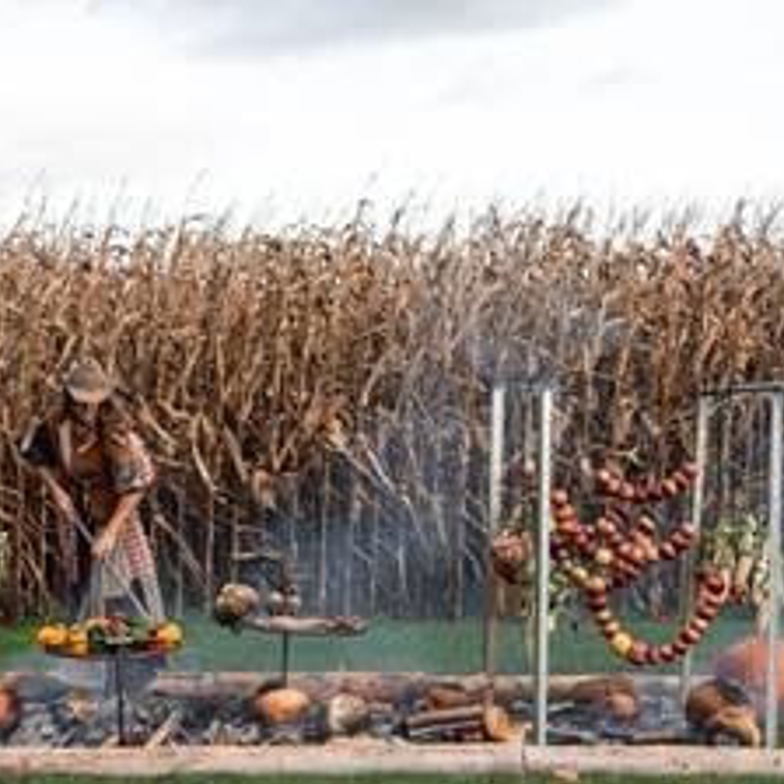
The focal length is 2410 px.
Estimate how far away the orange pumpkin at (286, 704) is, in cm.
1032.0
